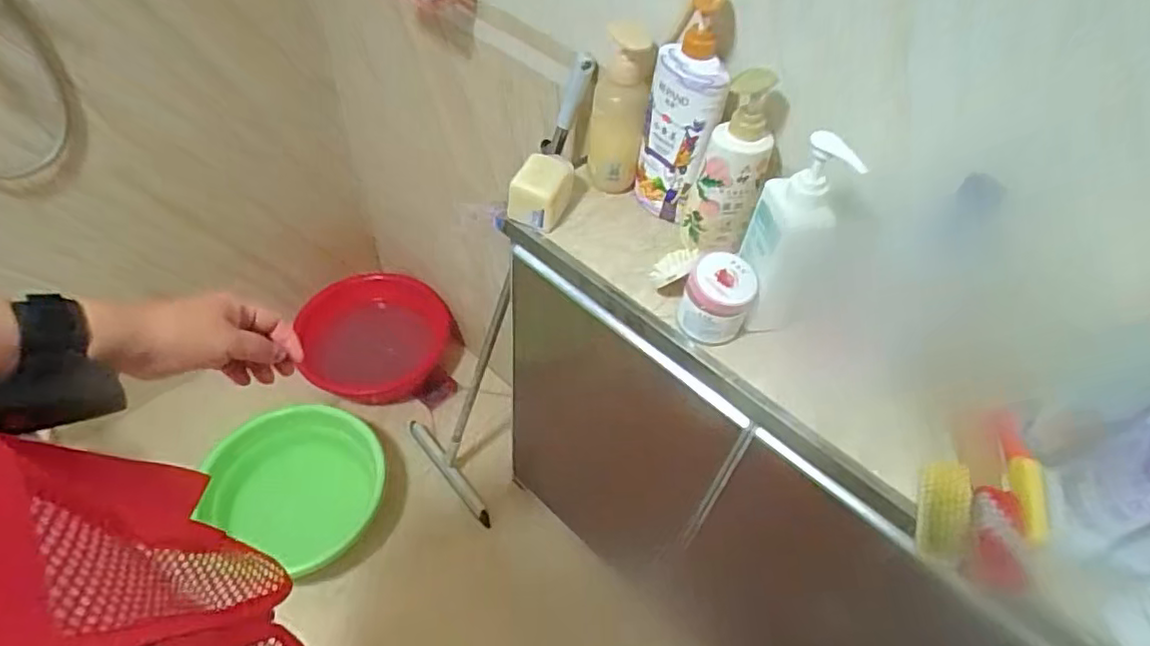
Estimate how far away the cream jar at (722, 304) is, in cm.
67.1
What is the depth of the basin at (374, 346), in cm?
159.0
